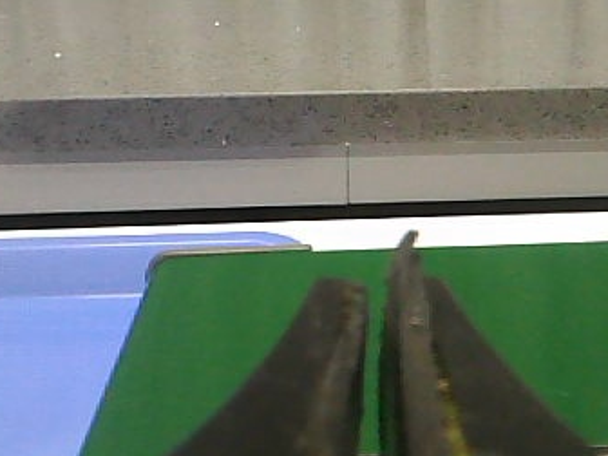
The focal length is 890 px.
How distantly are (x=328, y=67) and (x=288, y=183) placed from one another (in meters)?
0.10

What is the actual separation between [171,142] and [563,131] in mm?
271

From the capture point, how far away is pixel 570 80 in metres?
0.61

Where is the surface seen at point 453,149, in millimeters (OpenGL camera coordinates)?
(104, 54, -611)

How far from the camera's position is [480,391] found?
0.09 meters

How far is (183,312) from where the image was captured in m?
0.40

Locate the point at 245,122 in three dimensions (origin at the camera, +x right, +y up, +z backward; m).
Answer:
(-0.040, 0.072, -0.604)

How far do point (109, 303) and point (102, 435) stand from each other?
0.21m

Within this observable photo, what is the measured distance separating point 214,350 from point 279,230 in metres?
0.25

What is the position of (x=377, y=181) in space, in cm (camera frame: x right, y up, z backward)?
(5.2, 3.2, -62.5)

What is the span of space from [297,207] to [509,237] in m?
0.15

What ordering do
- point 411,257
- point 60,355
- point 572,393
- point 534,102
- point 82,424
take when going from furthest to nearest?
1. point 534,102
2. point 60,355
3. point 82,424
4. point 572,393
5. point 411,257

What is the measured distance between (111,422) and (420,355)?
0.858 ft

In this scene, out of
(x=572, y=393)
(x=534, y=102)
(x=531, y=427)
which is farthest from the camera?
(x=534, y=102)

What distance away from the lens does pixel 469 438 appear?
0.256 ft

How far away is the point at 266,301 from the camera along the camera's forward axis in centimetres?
40.5

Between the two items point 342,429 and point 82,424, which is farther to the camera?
point 82,424

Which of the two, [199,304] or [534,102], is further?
[534,102]

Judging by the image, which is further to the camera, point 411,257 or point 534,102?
point 534,102

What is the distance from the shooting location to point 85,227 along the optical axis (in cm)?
65.0

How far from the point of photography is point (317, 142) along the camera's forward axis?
61.0cm

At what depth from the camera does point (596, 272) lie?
0.41 m

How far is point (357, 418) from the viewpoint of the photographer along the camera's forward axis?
10.6 centimetres
